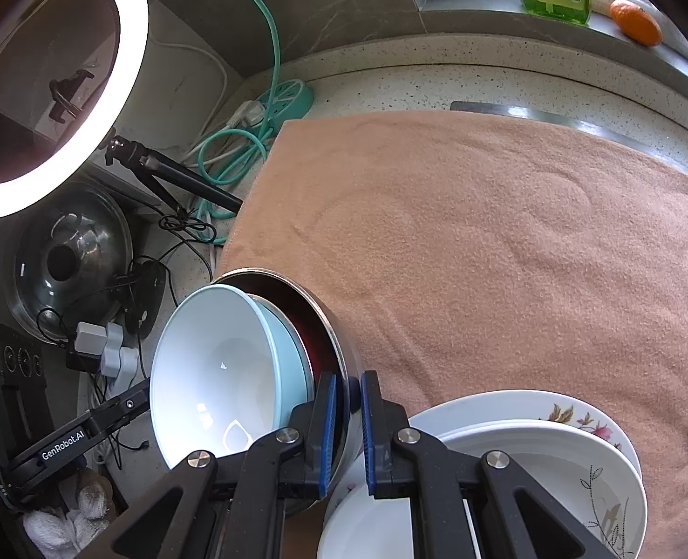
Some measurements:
camera depth of the surface at (x=356, y=293) (cm) = 19.9
camera proximity the surface at (x=417, y=204) vs the surface at (x=390, y=410) = surface at (x=390, y=410)
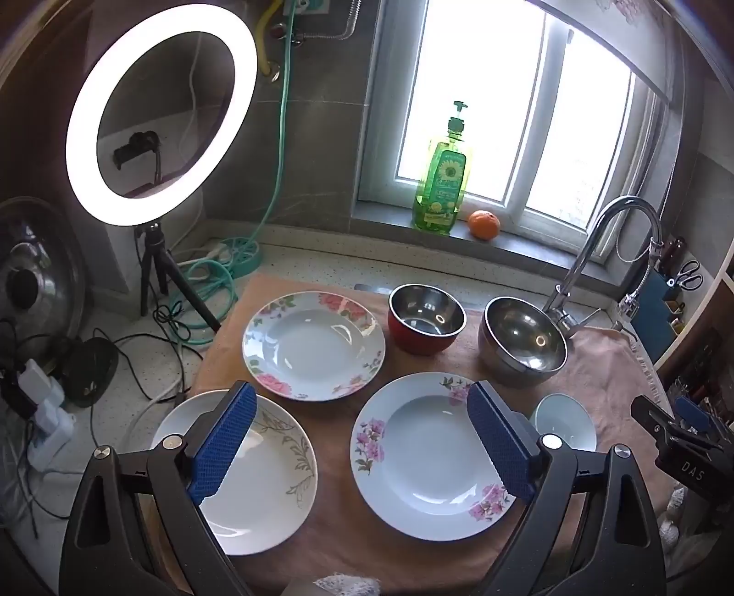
camera depth of the surface at (x=395, y=470) (cm) = 25.7
camera proximity the surface at (x=348, y=272) vs the surface at (x=218, y=275) = surface at (x=218, y=275)
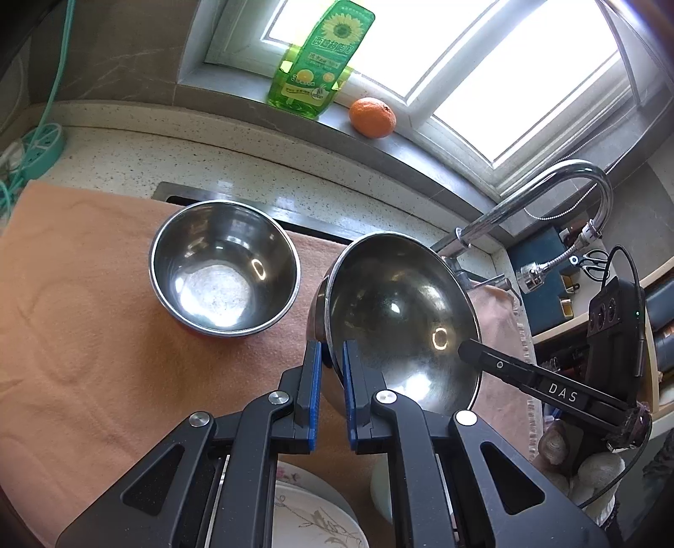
camera depth of the surface at (x=514, y=415) (cm) = 34.9
camera proximity the surface at (x=197, y=116) vs the surface at (x=441, y=266) = surface at (x=441, y=266)
